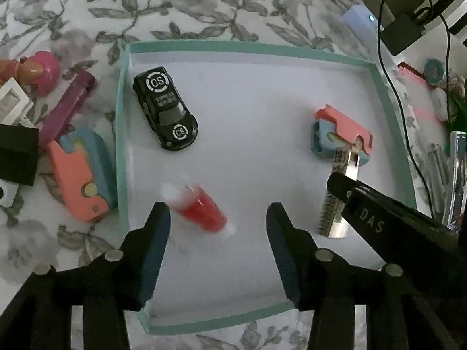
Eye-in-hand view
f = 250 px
gripper aperture needed for the black toy car (centimeters)? Just the number.
3.2
Which is farther out, the teal-rimmed white tray or the white cap?
teal-rimmed white tray
Actual length of the black toy car, please. Give it in centimeters. Just the number.
6.9
The black bracket and the purple bar: which is further from the camera?
purple bar
